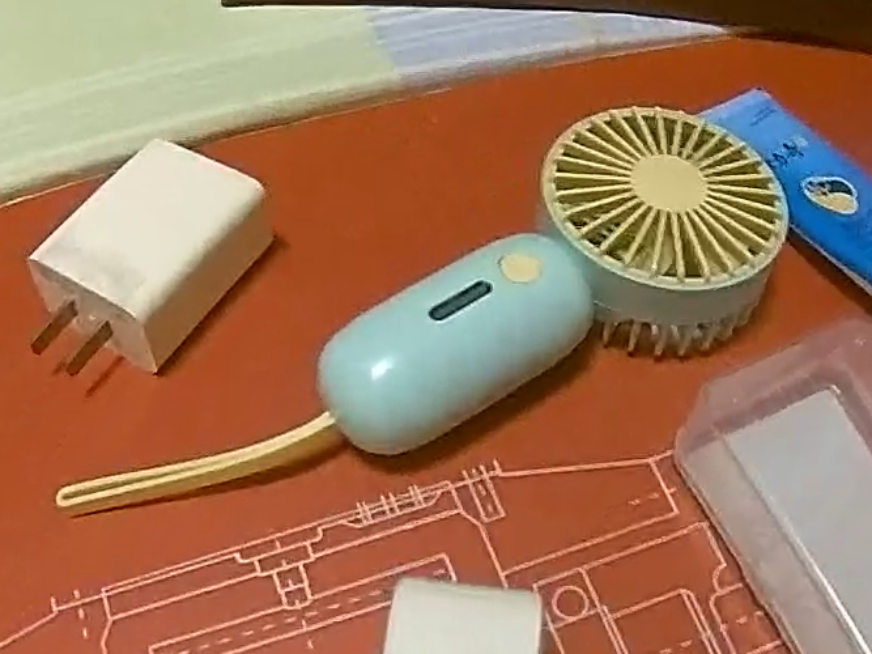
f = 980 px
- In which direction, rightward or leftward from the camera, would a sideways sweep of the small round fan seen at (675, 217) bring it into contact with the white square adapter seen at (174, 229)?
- leftward
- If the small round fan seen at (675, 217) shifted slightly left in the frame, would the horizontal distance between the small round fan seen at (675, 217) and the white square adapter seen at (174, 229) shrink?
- yes
